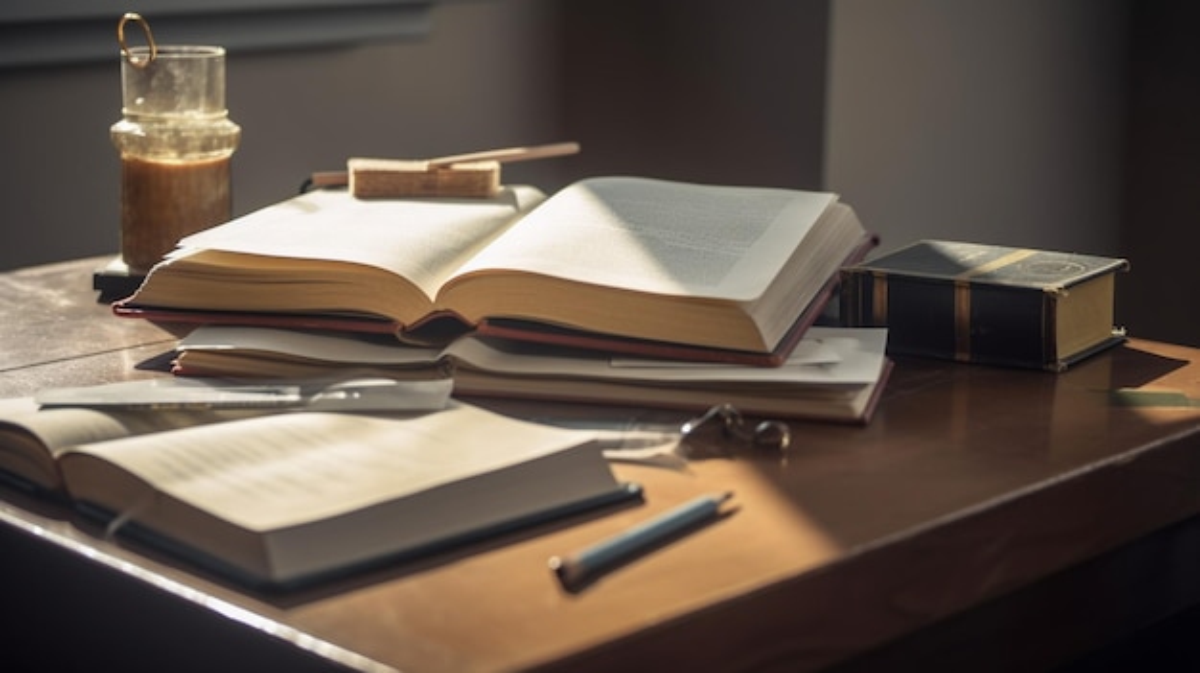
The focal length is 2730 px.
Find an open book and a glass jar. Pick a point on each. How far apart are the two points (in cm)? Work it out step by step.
Open book: pixel (530, 269), depth ≈ 136.3 cm
Glass jar: pixel (171, 148), depth ≈ 164.1 cm
Difference across the image ≈ 23.7 cm
Depth difference = 164.1 - 136.3 = 27.8 cm
Total distance = √(difference across the image² + depth difference²) = √(23.7² + 27.8²) = 36.5 cm
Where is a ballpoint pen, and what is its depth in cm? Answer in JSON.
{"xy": [635, 541], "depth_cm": 113.8}
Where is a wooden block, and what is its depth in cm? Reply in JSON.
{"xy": [422, 179], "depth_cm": 166.7}
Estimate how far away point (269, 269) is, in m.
1.439
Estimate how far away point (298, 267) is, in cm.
143.2
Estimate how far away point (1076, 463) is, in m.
1.259
